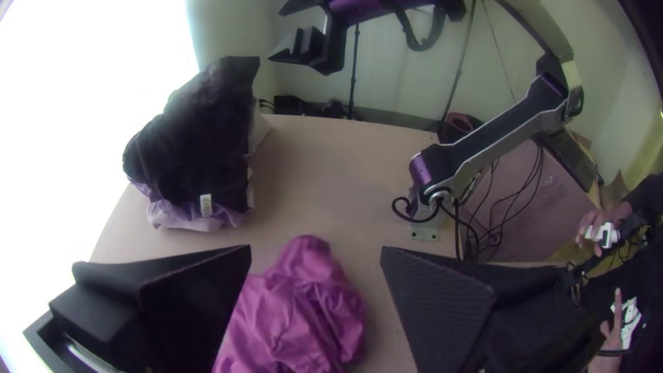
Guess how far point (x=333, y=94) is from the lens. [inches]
About 73.9 in
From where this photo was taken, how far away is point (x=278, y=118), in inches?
About 23.4 in
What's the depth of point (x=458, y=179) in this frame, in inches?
About 11.0 in
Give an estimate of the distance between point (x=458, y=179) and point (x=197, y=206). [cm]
About 38.6 cm
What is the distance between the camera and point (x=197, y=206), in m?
About 0.343 m
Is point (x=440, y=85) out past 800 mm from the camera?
Yep
